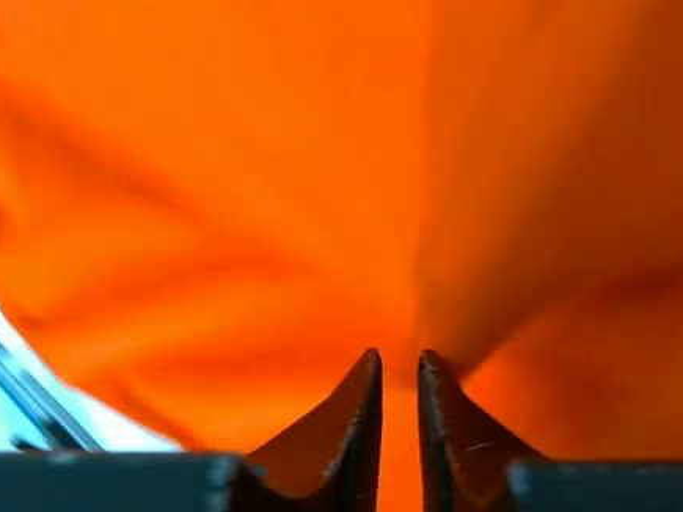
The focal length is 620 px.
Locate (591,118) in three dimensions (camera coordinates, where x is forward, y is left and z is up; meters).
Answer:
(0.118, -0.049, 0.028)

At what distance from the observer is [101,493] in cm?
3.4

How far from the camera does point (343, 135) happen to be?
0.161 metres

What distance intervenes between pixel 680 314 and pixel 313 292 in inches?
4.01

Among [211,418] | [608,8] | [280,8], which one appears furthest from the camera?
[211,418]

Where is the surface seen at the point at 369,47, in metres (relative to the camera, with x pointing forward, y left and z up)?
(0.148, -0.007, 0.050)

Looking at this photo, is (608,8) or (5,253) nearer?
(608,8)

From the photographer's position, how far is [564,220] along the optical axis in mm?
126

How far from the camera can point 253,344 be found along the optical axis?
0.681 ft

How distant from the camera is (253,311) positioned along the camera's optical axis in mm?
203

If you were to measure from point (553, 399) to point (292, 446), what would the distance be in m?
0.080

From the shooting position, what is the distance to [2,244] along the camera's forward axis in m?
0.285

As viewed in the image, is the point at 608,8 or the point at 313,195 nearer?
the point at 608,8

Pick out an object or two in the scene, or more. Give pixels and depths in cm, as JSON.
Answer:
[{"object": "orange fabric", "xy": [551, 146], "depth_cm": 12.4}]

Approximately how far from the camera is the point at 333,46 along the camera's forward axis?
0.155 m

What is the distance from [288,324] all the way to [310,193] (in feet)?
0.148

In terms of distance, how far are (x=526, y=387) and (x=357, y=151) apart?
73 millimetres

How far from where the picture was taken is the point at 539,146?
126mm
